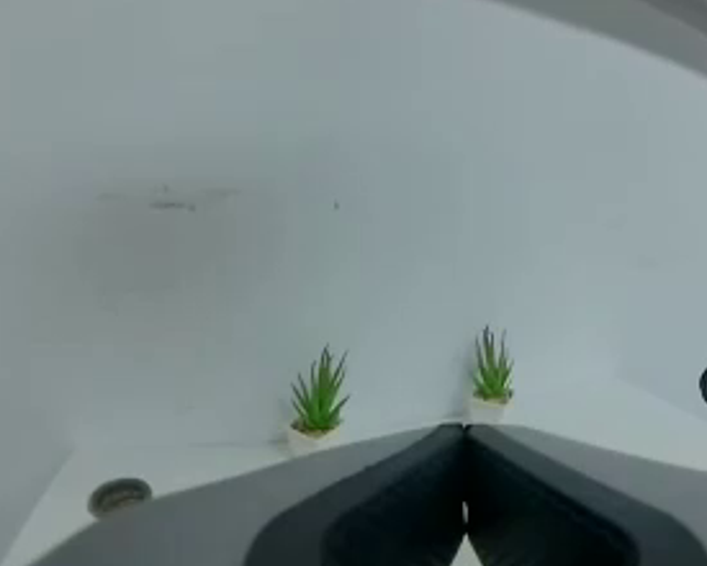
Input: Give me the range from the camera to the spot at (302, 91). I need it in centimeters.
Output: 41.0
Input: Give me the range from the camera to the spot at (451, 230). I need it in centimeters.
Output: 46.4
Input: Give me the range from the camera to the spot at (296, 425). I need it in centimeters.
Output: 44.2
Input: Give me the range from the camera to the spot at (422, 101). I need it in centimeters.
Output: 42.9
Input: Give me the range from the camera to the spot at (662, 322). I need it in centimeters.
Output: 56.1
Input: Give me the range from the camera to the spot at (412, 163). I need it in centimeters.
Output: 44.2
